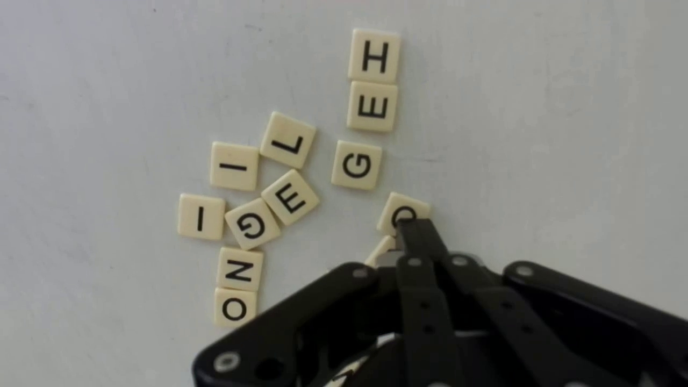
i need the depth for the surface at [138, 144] ~16.4 cm
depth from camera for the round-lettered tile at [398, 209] ~17.6 cm
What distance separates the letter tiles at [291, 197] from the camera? ~16.8 cm
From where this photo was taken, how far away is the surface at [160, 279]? ~18.0 cm
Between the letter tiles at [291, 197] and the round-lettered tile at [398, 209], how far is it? ~4.8 cm
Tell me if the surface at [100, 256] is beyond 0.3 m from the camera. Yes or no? No
